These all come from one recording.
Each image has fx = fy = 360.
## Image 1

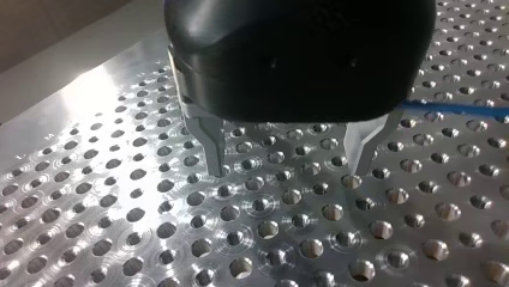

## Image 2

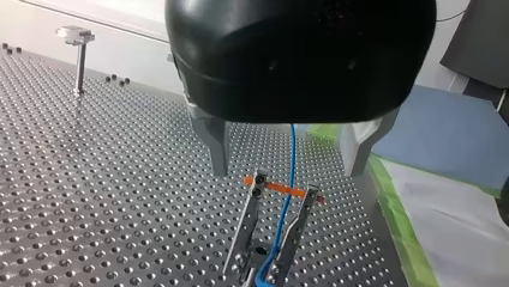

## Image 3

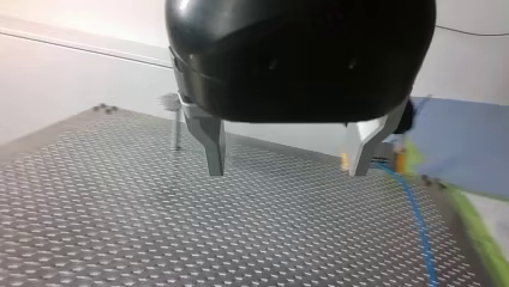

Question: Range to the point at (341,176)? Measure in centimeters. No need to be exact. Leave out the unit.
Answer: 75

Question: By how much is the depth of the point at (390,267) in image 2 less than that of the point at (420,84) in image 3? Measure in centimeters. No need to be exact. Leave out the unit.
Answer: 93

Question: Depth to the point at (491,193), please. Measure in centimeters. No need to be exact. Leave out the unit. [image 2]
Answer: 82

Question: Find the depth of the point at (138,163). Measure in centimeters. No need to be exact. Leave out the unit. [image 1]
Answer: 20

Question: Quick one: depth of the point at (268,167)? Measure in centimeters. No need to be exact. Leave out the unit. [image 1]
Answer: 18

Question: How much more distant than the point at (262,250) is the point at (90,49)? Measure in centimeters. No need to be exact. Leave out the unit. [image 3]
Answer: 84

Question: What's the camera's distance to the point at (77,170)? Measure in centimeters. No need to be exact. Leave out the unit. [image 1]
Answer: 20

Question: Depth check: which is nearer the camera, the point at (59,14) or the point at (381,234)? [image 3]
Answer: point at (381,234)

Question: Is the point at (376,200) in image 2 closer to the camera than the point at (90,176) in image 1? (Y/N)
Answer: N

